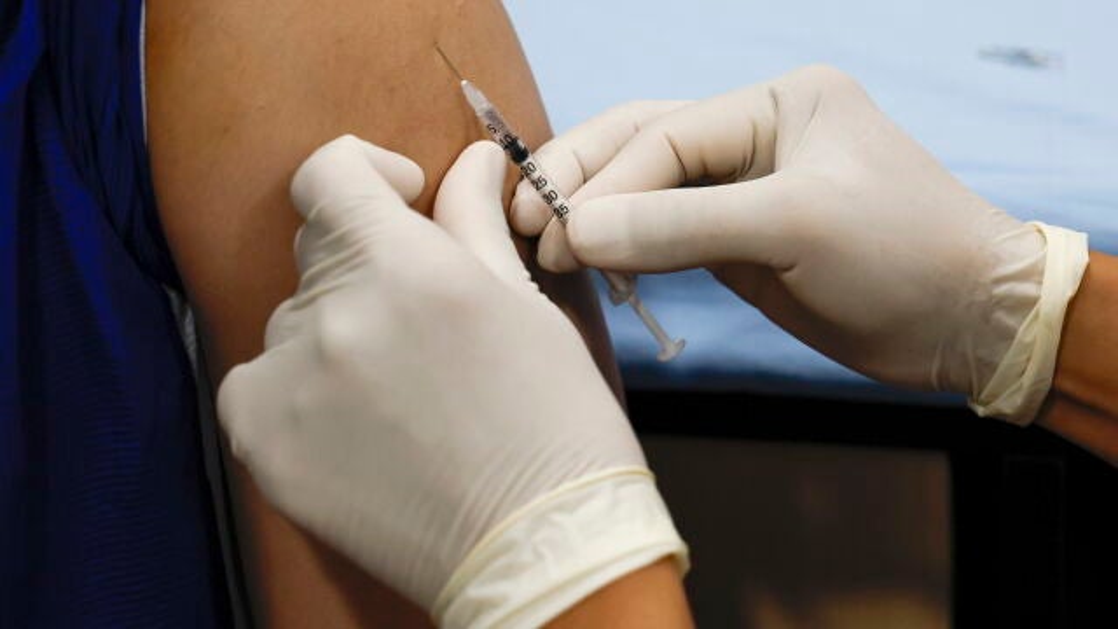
The real-world length of the syringe needle seen at column 561, row 207 comes to approximately 130mm.
The breadth of the white latex glove seen at column 821, row 235 is about 97mm.
The white latex glove seen at column 821, row 235 has a depth from the camera of 601mm.
The range from the camera to the syringe needle seen at column 561, row 207 is 591mm.
